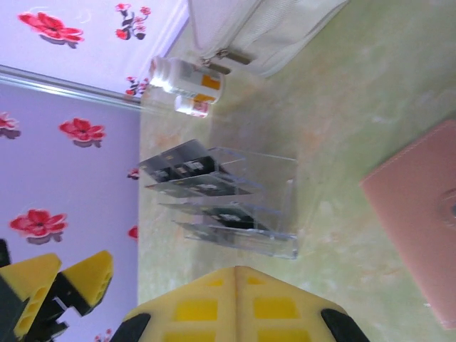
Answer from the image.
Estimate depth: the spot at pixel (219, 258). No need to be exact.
About 40 cm
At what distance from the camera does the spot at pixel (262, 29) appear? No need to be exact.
About 26 cm
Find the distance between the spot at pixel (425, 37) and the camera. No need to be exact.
About 20 cm
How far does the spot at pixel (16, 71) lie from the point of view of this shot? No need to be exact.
About 72 cm
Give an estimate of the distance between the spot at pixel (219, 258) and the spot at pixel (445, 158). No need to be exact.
About 30 cm
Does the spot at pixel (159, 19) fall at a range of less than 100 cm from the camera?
Yep
